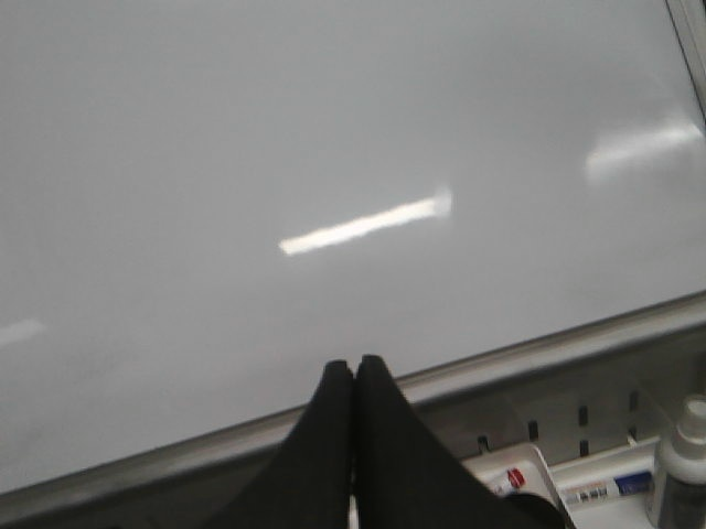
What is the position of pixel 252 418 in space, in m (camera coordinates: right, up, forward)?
(-0.063, -0.099, 0.324)

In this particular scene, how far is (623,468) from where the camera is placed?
0.440m

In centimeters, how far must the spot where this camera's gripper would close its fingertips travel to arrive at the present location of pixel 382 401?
2.5

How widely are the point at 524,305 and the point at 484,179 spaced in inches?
3.13

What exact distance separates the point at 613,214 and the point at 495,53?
0.390ft

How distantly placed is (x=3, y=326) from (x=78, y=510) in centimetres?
12.0

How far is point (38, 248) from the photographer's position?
1.063ft

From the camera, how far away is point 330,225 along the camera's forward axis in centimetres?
32.3

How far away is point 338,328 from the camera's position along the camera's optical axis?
0.324 metres

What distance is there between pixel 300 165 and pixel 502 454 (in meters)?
0.272

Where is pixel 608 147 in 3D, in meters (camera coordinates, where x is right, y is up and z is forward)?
(0.149, 0.063, 0.323)

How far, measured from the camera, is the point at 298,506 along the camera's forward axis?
6.5 cm

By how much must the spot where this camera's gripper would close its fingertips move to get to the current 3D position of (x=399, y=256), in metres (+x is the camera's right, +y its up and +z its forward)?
(0.025, 0.030, 0.207)

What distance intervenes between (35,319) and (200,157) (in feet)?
0.449

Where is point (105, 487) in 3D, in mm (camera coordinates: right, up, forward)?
(-148, -138, 321)

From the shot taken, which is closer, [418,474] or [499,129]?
[418,474]

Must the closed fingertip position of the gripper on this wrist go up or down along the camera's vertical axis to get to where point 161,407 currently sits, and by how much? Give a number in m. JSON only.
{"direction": "down", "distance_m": 0.060}

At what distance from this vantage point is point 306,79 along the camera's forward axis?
0.323 meters

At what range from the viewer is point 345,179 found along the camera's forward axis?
1.061 feet

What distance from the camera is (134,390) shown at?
324 mm

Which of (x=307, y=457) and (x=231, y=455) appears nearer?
(x=307, y=457)

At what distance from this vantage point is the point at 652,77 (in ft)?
1.058

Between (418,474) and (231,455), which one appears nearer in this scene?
(418,474)

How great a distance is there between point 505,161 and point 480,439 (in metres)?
0.215

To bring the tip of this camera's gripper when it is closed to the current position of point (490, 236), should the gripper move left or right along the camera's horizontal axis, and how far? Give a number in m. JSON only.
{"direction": "right", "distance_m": 0.079}
